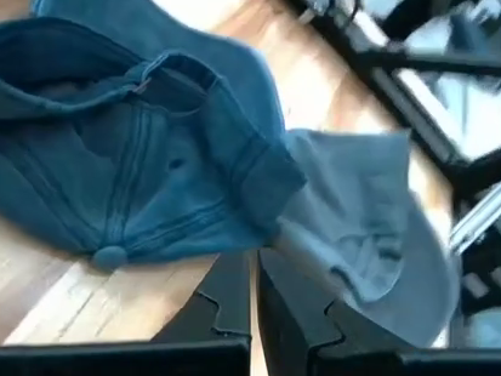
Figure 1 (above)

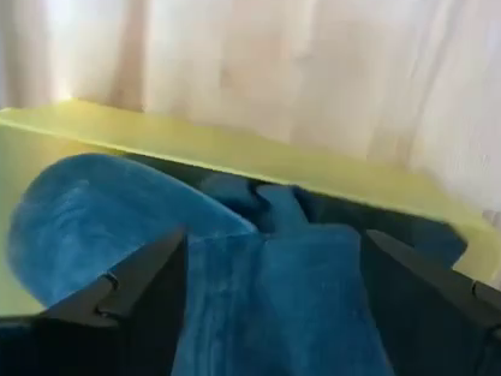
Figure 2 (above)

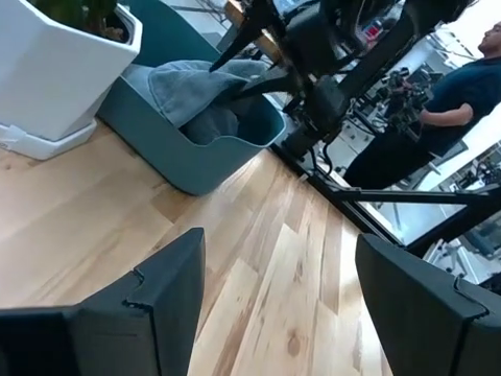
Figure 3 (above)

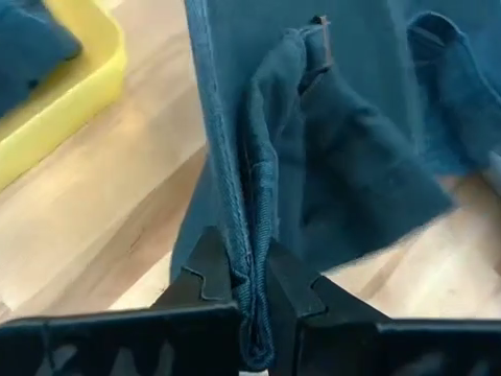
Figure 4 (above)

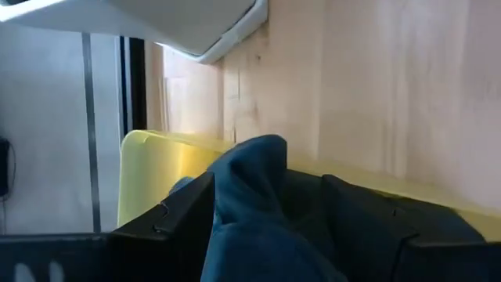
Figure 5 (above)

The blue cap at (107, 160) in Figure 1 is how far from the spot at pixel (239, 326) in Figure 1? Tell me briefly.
About 7.0 inches apart.
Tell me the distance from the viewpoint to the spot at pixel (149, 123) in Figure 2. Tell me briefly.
Close to 8.7 inches.
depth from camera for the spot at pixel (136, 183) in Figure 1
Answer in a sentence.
It's roughly 8.8 inches from the lens.
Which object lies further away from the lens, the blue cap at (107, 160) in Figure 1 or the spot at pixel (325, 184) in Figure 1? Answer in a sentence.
The spot at pixel (325, 184) in Figure 1 is the farther one.
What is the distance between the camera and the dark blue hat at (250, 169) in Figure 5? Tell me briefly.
Estimated at 4.9 inches.
